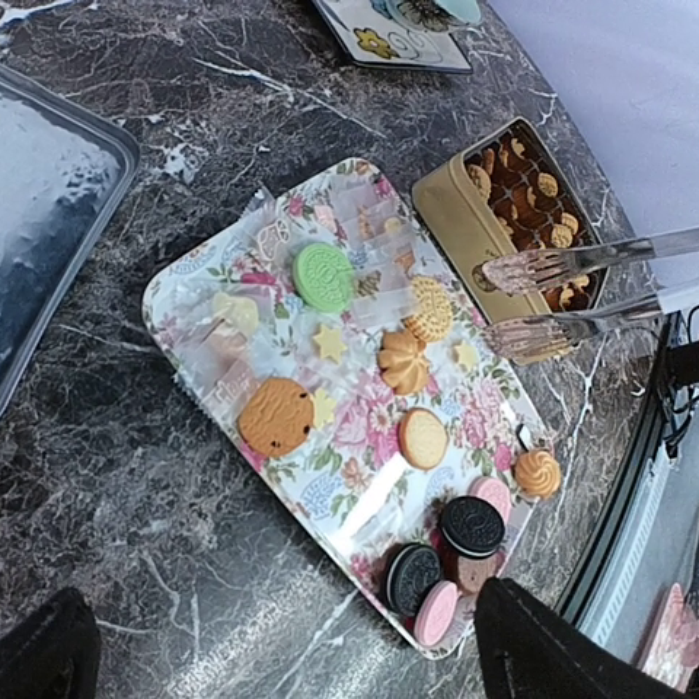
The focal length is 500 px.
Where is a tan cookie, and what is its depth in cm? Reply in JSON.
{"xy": [275, 421], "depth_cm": 26.1}
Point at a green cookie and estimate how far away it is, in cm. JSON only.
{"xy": [324, 275], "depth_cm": 29.8}
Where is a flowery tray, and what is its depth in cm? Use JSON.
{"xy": [350, 487], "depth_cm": 28.1}
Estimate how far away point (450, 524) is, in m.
0.289
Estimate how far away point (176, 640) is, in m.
0.217
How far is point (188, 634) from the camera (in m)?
0.220
